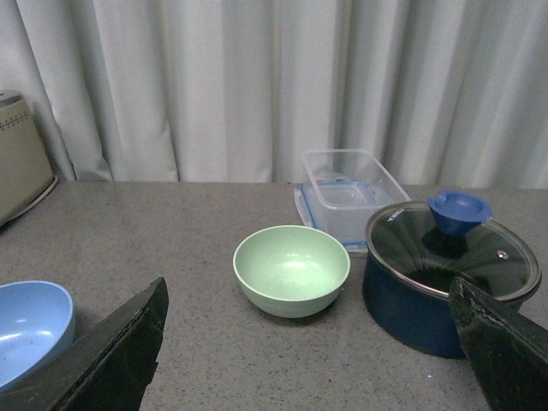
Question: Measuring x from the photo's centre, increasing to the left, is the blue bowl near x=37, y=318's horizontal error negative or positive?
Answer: Positive.

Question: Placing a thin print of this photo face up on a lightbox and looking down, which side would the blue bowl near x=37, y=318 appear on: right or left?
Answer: Left.

